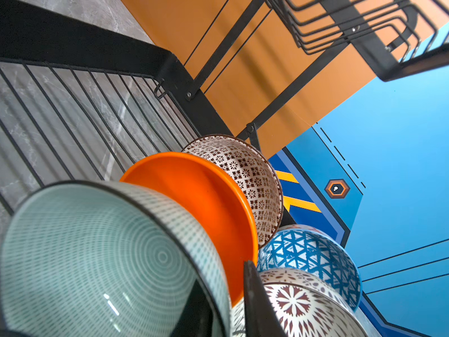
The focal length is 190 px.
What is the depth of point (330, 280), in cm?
22.7
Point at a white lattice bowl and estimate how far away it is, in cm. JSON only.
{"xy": [224, 150], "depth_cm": 18.1}
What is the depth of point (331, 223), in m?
0.430
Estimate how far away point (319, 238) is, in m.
0.227
